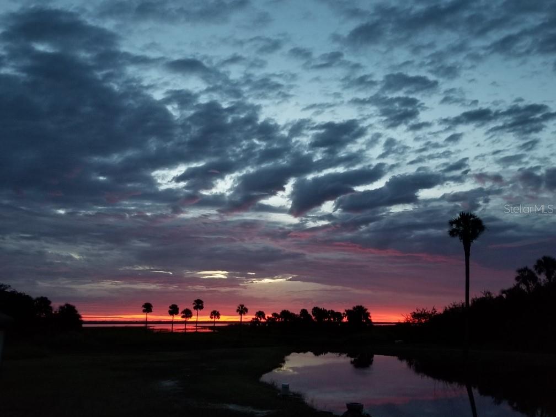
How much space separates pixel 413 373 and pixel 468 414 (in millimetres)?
17916

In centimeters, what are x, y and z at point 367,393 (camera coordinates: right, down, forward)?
(544, 1130, 3091)

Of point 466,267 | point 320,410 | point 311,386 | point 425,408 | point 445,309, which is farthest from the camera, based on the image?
point 445,309

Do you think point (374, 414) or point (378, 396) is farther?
point (378, 396)

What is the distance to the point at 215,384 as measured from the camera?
94.4 feet

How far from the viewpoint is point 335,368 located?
47031 millimetres

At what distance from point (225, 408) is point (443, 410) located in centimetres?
1227

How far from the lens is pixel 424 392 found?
3231cm

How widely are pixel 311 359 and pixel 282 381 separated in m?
23.0

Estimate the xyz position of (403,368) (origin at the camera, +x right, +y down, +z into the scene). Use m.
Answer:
(11.67, 14.91, 47.09)

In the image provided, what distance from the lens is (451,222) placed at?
51969mm

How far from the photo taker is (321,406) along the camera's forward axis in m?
24.6

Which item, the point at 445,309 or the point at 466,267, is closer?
the point at 466,267

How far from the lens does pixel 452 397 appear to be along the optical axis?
3055 cm

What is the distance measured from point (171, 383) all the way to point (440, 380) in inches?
831

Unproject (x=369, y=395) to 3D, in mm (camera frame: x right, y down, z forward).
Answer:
(5451, 11115, 30047)

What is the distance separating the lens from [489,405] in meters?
27.7

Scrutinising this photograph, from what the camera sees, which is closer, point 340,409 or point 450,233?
point 340,409

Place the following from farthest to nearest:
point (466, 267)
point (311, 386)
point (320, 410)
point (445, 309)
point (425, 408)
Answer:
point (445, 309)
point (466, 267)
point (311, 386)
point (425, 408)
point (320, 410)

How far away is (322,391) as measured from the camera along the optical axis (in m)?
31.2

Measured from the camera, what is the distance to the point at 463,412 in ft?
85.1

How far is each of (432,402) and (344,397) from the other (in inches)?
196

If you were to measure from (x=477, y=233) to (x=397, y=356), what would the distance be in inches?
746
